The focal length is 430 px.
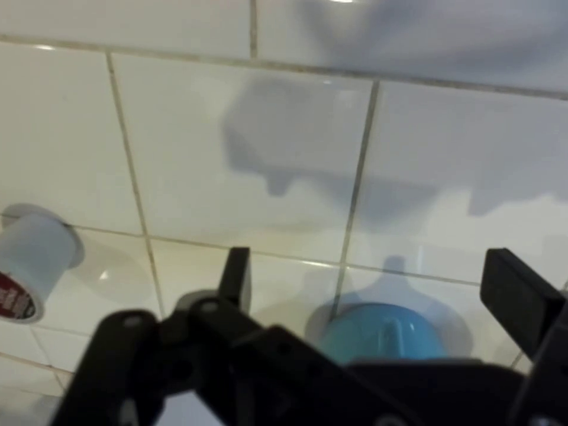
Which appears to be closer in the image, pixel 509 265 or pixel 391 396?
pixel 391 396

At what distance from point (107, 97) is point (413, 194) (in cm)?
14.5

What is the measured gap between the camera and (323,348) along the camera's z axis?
0.791 ft

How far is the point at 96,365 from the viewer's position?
0.09 m

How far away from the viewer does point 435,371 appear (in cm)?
9.3

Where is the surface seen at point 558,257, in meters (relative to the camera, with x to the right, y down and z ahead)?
(0.131, 0.021, 0.207)

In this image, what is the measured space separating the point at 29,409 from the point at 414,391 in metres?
0.46

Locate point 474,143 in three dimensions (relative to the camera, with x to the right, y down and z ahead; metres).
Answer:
(0.079, -0.029, 0.178)

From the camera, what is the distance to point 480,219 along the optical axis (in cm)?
20.1

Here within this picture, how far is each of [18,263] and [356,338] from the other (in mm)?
175

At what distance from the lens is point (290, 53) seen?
16.9 centimetres

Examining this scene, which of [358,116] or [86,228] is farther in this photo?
[86,228]

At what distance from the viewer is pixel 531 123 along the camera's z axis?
169 mm

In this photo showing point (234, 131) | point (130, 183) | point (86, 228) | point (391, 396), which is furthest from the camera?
point (86, 228)

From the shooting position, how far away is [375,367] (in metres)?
0.09

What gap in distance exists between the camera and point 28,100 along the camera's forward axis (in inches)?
8.01

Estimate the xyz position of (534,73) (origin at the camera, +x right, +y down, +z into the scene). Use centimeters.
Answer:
(9.1, -5.1, 15.8)

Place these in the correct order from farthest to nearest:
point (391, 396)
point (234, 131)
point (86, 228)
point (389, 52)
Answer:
point (86, 228)
point (234, 131)
point (389, 52)
point (391, 396)

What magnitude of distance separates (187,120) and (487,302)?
14.4cm

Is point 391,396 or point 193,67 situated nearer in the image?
point 391,396

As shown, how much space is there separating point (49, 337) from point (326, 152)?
10.62 inches

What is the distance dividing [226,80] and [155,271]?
13.5cm

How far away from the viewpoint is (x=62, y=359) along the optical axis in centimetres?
35.1
